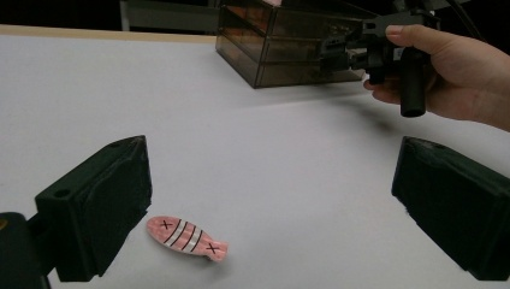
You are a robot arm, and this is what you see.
Ignore everything else; how wide is the small pink fish-shaped clip? -> approximately 1.9 cm
distance from camera to the small pink fish-shaped clip? -> approximately 16.4 cm
